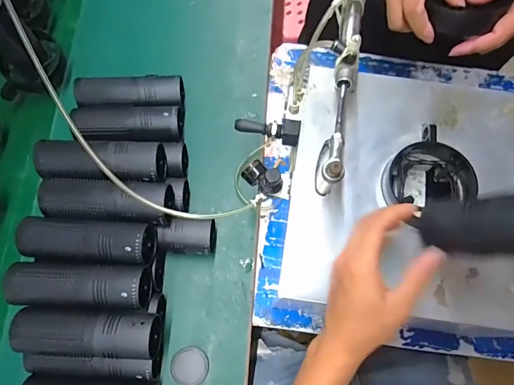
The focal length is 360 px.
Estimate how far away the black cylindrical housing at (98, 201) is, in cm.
47.7
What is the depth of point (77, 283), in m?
0.425
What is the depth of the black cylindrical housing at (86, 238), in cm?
46.2
